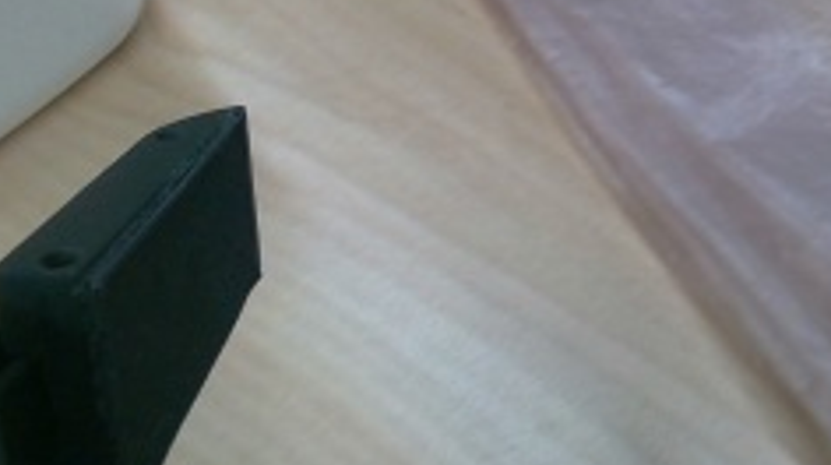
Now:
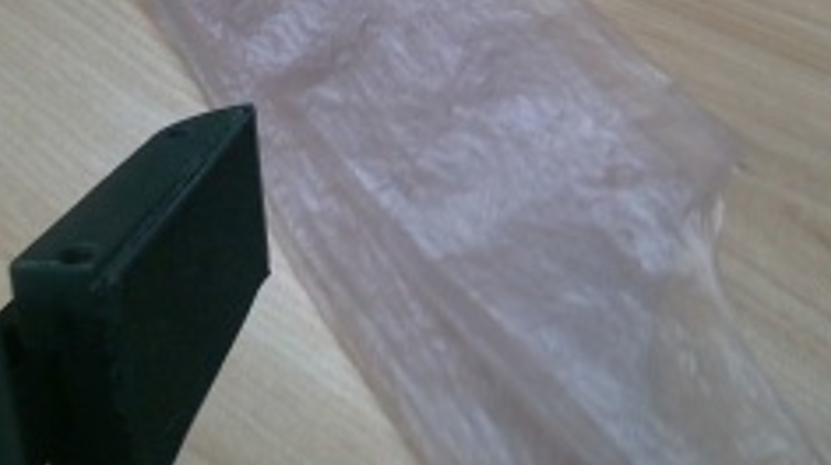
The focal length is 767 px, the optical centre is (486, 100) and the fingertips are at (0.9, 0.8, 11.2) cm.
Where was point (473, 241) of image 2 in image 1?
[737, 134]
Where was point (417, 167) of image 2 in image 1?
[686, 74]
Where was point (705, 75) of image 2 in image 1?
out of view
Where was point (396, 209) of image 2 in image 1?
[676, 101]
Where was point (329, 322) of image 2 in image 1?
[615, 189]
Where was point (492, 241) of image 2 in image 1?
[755, 133]
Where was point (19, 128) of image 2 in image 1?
[334, 16]
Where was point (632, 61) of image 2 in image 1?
out of view
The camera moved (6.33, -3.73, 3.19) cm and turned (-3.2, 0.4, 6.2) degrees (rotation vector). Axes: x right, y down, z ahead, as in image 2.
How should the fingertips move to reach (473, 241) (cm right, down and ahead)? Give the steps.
Same point in image 1: (737, 134)
Lens distortion: small
Corrected for the turn = (737, 134) rotated by (3.2, -0.4, -6.2) degrees = (731, 64)
Shift in x = 731 − 473 = 258 px
Pixels from centre = 731 − 486 = 245 px
Depth = (focal length × move right − pixels from centre × move ahead) / shift = (767 × 6.33 − 245 × 3.19) / 258 = (4855.11 − 781.55) / 258 = 4073.56 / 258 = 15.8 cm
Right of the camera = (x − centre x) × depth / focal length = (473 − 486) × 15.8 / 767 = -0.3 cm
Down from the camera = (y − centre y) × depth / focal length = (241 − 100) × 15.8 / 767 = 2.9 cm
From the fingertips = (right, down, depth) − fingertips = (-0.3, 2.9, 15.8) − (0.9, 0.8, 11.2) = (-1.2, 2.1, 4.6) cm
Between the fingers? no
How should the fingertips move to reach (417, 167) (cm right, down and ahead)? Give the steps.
Same point in image 1: (686, 74)
Lens distortion: small
Corrected for the turn = (686, 74) rotated by (3.2, -0.4, -6.2) degrees = (675, 10)
Shift in x = 675 − 417 = 258 px
Pixels from centre = 675 − 486 = 189 px
Depth = (focal length × move right − pixels from centre × move ahead) / shift = (767 × 6.33 − 189 × 3.19) / 258 = (4855.11 − 602.91) / 258 = 4252.2 / 258 = 16.5 cm
Right of the camera = (x − centre x) × depth / focal length = (417 − 486) × 16.5 / 767 = -1.5 cm
Down from the camera = (y − centre y) × depth / focal length = (167 − 100) × 16.5 / 767 = 1.4 cm
From the fingertips = (right, down, depth) − fingertips = (-1.5, 1.4, 16.5) − (0.9, 0.8, 11.2) = (-2.4, 0.6, 5.3) cm
Between the fingers? no
